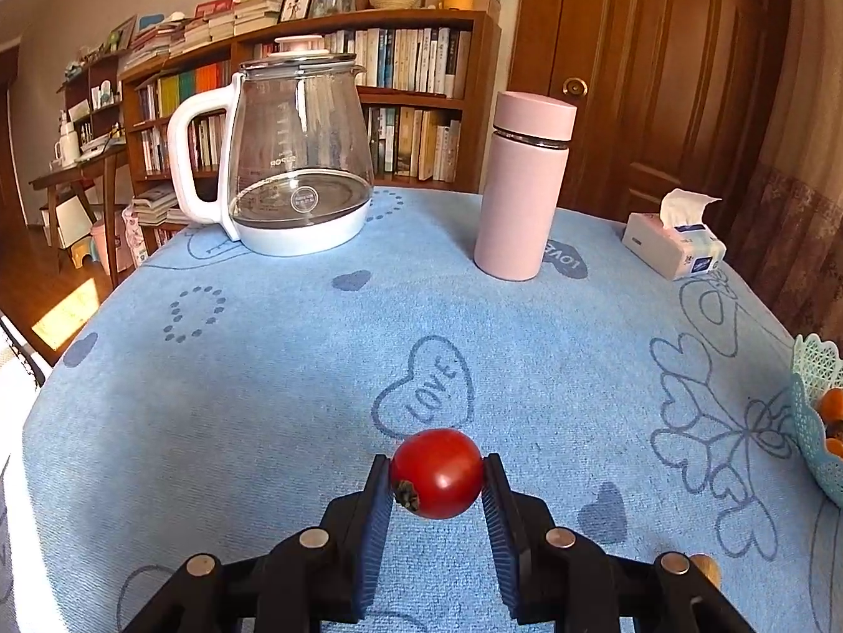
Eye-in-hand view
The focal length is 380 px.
**Before I do anything, I need to know how wide the red tomato is.
A. 2.8 cm
B. 1.3 cm**
A

**Which one is more in the foreground, the tissue box located at (677, 252) or the red tomato?
A. the red tomato
B. the tissue box**
A

